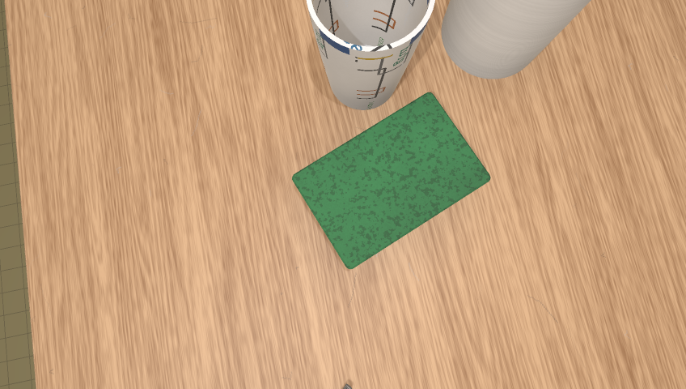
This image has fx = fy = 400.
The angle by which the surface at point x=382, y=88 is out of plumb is 5 deg.
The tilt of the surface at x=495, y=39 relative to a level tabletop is 89 deg.
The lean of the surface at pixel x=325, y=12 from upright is 4 deg.
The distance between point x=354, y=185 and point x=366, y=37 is 11 cm.
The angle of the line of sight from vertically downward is 9 deg.
